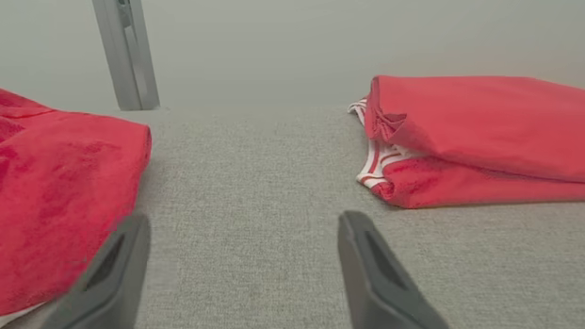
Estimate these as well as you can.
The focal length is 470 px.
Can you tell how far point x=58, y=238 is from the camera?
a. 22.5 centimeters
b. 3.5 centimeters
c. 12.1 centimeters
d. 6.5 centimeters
a

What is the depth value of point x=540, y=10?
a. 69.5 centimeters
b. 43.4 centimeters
a

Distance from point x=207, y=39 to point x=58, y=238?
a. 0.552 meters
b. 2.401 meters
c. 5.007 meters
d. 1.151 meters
a

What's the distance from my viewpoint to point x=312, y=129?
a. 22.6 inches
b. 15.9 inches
b

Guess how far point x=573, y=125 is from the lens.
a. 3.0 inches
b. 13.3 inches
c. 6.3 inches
b

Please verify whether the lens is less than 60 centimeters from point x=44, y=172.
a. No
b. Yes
b

